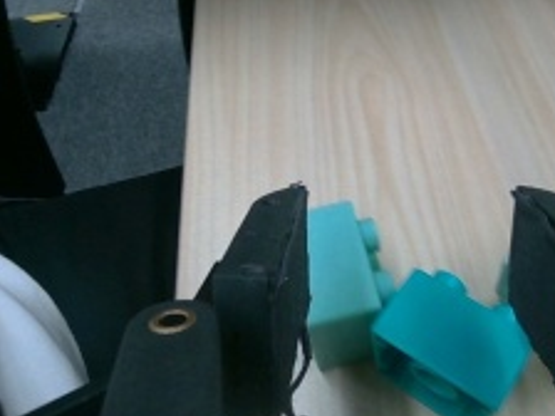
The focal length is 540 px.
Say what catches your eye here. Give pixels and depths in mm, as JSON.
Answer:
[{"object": "lighter mint brick", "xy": [343, 278], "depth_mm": 127}, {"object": "teal brick", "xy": [452, 347], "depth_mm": 114}]

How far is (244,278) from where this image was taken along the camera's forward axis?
0.235ft

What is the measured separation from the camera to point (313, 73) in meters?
0.215

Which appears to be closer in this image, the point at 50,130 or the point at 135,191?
the point at 135,191

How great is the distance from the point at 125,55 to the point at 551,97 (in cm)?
119.4

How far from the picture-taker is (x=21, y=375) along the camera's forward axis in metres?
0.203

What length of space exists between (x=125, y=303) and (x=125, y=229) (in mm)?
40

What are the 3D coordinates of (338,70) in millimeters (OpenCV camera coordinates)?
(25, -55, 213)

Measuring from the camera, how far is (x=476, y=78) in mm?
197

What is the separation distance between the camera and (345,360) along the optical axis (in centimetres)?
14.3

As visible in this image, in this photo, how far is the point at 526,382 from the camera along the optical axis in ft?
0.437

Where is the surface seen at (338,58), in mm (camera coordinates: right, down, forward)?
(25, -61, 217)

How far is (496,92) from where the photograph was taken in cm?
19.1

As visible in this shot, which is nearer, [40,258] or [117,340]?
[117,340]

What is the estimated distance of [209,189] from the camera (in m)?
0.191

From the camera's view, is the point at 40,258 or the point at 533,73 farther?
the point at 40,258

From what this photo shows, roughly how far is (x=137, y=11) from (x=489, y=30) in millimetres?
1282

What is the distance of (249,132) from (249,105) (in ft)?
0.046
